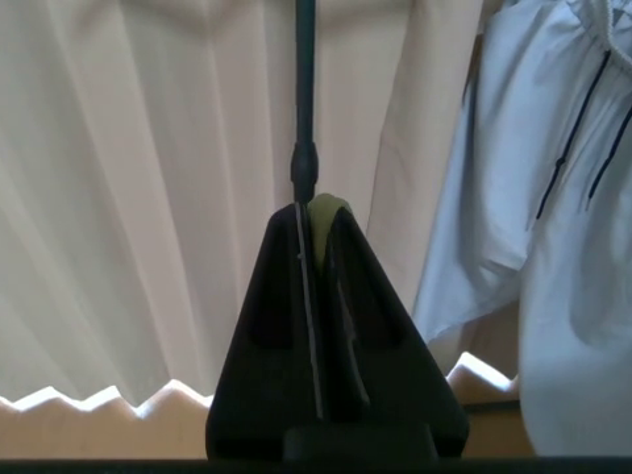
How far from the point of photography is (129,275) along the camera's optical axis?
85.2 cm

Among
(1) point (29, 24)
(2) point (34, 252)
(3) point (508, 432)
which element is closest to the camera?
(1) point (29, 24)

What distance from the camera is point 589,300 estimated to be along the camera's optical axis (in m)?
0.634

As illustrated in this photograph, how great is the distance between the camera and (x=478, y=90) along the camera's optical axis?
2.115ft

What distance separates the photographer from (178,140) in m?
0.638

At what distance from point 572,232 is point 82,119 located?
0.730 m

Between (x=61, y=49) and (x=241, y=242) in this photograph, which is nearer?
(x=61, y=49)

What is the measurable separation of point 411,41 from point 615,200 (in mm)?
323

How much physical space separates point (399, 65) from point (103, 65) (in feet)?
1.357

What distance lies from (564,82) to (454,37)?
14.0cm

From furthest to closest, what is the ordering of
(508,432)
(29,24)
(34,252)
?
(508,432), (34,252), (29,24)

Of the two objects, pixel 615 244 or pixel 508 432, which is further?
pixel 508 432

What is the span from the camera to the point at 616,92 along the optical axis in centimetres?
50.0

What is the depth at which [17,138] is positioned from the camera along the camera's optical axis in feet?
1.966

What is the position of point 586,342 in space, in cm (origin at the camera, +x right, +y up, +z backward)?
(41.1, -16.2, -68.7)

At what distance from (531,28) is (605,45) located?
0.097 meters

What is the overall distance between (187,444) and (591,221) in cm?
96.9

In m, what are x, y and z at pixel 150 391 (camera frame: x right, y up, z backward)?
(-0.435, -0.408, -1.093)

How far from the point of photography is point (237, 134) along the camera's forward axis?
0.643 metres

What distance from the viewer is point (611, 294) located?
590mm

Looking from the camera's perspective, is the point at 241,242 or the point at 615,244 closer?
the point at 615,244

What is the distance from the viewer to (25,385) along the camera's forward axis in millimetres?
1031

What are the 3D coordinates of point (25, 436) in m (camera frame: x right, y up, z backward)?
(-0.742, -0.511, -1.026)
